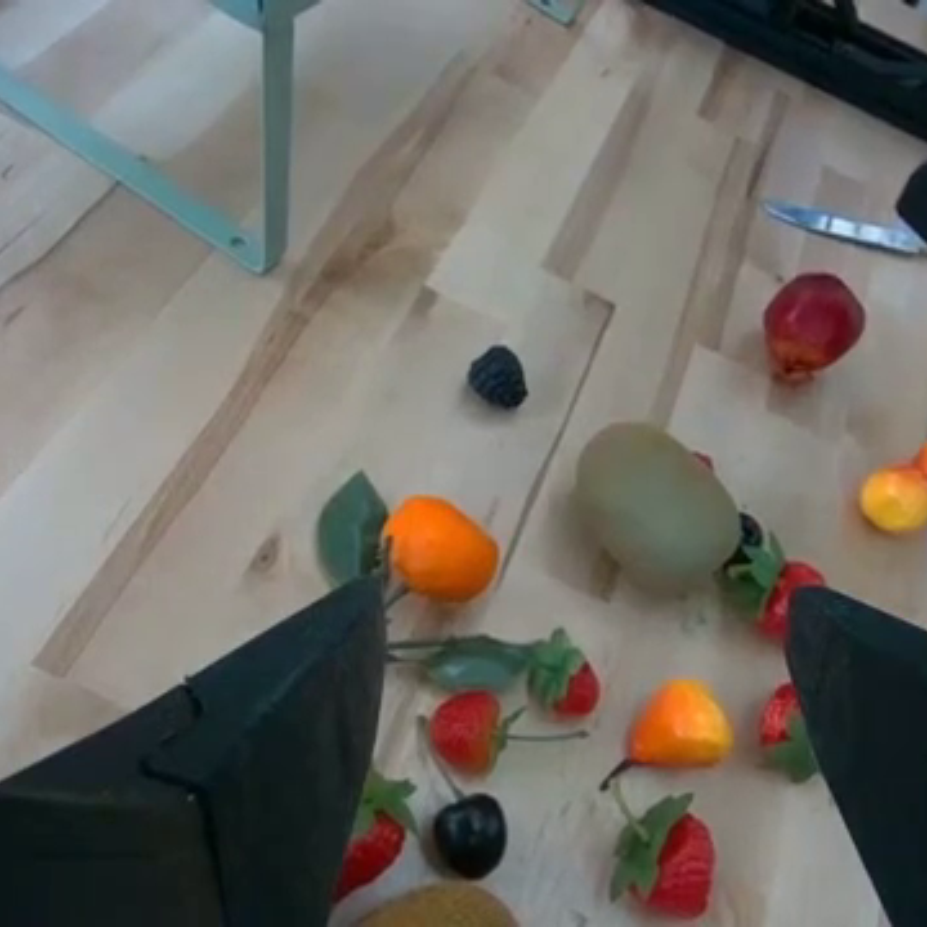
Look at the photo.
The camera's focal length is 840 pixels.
Compared with the jaws, is the red apple at <812, 312> on the left or the right?
right

What's the horizontal offset of the kiwi at <652, 500> from the tool tip in this view? Use cm. No need to be exact.
4 right

Identify whether the leaf at <356, 511> is left or right of the gripper in the image.
left

gripper has to go right for the orange at <441, 542>?
no

Along the line the hand is pointing, how far ahead of the fingertips does the red apple at <812, 312> lie? Use cm. No need to be exact.
31

